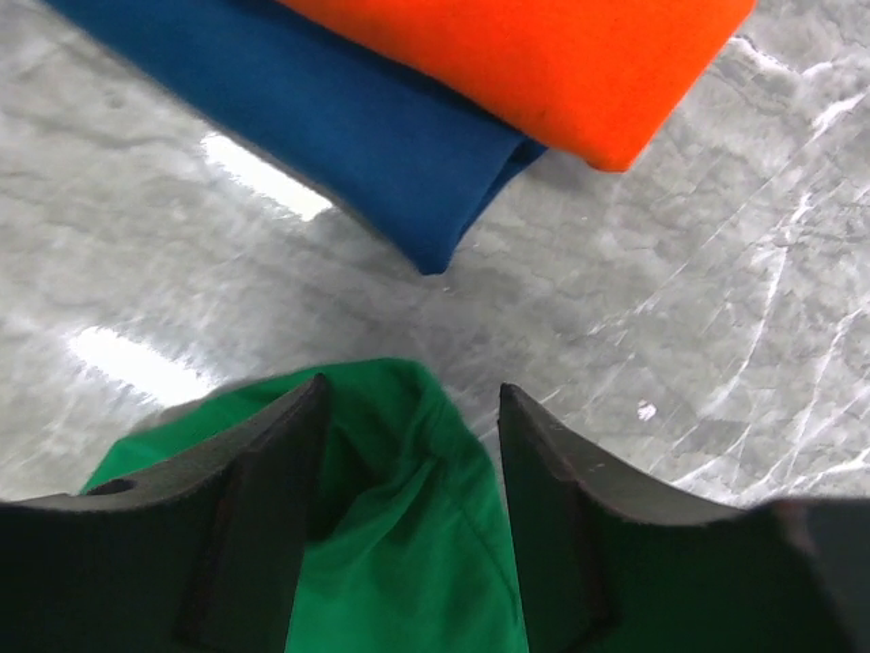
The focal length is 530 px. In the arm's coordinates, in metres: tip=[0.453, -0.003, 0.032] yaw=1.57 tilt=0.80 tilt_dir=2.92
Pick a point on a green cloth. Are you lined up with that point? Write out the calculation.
Green cloth: at (409, 572)
Spot straight below the gripper: (409, 389)
Error right in the image ≈ -0.002 m
Error up in the image ≈ -0.047 m
Image right, in the arm's axes = (cos(yaw), sin(yaw)) = (cos(1.57), sin(1.57)) = (0.001, 1.000)
Image up, in the arm's axes = (-sin(yaw), cos(yaw)) = (-1.000, 0.001)
Move = error right × image right + error up × image up = -0.002 × (0.001, 1.000) + (-0.047) × (-1.000, 0.001) = (0.047, -0.002) m
New position = tip + move = (0.453, -0.003) + (0.047, -0.002) = (0.500, -0.005) m
Length of the move = √(0.047² + (-0.002)²) = 0.047 m
Lined up (within 0.02 m)? 0.047 ≥ 0.02, so no
